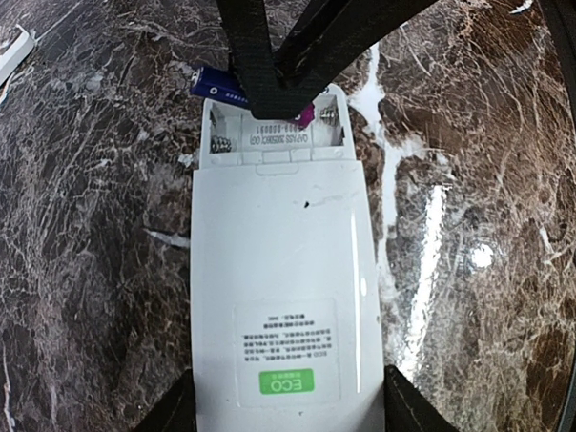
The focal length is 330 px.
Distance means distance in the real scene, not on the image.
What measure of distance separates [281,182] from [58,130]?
0.12 meters

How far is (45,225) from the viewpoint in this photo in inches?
4.61

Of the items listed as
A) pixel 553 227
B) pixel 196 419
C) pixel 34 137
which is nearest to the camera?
pixel 196 419

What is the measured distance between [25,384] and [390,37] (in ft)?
0.76

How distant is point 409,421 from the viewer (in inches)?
2.72

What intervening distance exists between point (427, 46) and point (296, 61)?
0.09 metres

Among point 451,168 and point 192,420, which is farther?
point 451,168

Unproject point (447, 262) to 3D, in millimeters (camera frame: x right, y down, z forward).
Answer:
(57, 17, 106)

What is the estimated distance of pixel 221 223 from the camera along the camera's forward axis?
0.10 metres

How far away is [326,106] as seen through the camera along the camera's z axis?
112 mm

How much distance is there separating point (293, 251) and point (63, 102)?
143 millimetres

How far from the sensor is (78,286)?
10.9 centimetres

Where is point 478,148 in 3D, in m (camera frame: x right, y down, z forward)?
(0.078, -0.028, 0.117)

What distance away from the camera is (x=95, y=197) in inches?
4.69

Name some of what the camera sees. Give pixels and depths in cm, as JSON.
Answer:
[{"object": "remote control", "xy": [278, 268], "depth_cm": 9.1}]

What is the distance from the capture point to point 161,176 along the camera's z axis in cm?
12.0

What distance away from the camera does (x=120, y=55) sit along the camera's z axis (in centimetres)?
14.1

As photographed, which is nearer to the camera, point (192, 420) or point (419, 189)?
point (192, 420)
